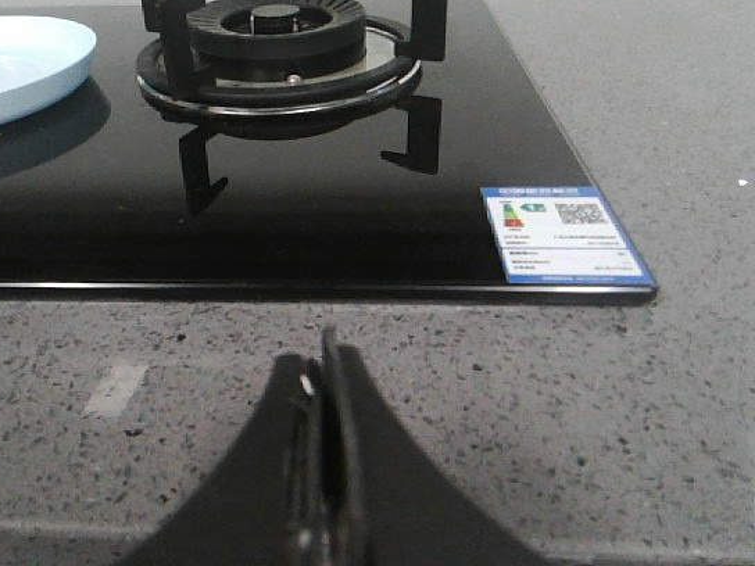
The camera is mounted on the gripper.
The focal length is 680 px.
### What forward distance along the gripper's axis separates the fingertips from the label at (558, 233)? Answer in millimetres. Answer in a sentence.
Along the tool axis, the label at (558, 233) sits beyond the tool tip by 135 mm.

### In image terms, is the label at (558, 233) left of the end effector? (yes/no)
no

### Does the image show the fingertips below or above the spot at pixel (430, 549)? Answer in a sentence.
In the image, the fingertips are above the spot at pixel (430, 549).

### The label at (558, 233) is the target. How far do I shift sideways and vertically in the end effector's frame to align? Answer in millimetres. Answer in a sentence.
In the gripper's frame, pointing the fingers straight at the label at (558, 233) calls for a shift of 88 mm right and 23 mm down.

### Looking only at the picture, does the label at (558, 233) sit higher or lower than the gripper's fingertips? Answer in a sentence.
In the picture, the label at (558, 233) appears higher than the gripper's fingertips.

